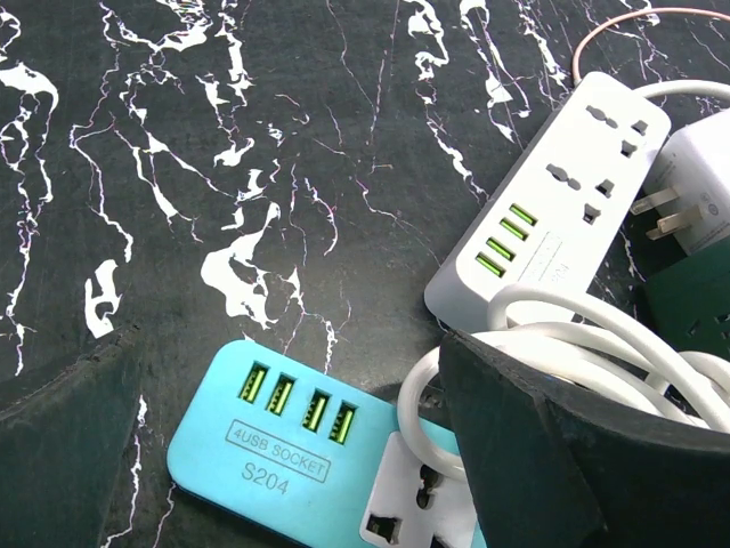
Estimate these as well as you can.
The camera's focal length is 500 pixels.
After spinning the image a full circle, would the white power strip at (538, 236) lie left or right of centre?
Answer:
Right.
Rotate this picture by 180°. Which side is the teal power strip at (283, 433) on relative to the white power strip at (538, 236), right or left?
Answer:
Right.
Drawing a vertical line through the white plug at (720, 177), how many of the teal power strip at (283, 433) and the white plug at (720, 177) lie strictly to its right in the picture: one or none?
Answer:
None.
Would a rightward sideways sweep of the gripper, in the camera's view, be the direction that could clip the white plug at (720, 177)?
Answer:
Yes.
